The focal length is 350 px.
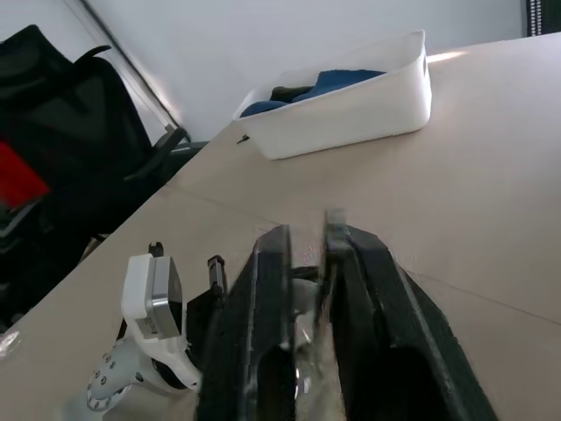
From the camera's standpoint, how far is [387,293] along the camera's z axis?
0.208 feet

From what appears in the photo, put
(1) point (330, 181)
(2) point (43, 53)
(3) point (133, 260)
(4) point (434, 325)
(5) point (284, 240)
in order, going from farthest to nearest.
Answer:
(2) point (43, 53), (1) point (330, 181), (3) point (133, 260), (5) point (284, 240), (4) point (434, 325)

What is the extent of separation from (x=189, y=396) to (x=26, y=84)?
973mm

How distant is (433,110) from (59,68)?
3.000ft

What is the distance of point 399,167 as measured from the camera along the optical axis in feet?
1.262

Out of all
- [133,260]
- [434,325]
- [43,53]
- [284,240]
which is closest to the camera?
[434,325]

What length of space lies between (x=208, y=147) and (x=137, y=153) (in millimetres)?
371

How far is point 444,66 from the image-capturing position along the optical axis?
1.601ft

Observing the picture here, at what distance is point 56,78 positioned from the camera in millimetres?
898

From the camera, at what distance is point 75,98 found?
0.939 metres

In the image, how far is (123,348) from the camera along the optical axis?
9.78 inches

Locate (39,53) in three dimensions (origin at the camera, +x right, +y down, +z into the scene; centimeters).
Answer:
(-58.4, -39.1, 84.7)

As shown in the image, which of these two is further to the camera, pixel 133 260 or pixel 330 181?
pixel 330 181

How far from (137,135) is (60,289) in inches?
20.77

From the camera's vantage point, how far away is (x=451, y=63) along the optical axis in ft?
1.583

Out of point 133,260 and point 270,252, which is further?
point 133,260

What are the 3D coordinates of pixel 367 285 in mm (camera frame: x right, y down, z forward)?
(17, 14, 66)

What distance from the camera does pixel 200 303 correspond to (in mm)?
250

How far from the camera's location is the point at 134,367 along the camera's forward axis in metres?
0.239

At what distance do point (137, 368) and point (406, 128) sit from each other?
35.8 centimetres

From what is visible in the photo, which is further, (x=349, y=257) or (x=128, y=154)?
(x=128, y=154)

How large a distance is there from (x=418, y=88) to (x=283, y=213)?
204 millimetres

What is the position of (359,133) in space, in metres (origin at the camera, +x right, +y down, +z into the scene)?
(0.103, -0.095, 0.424)
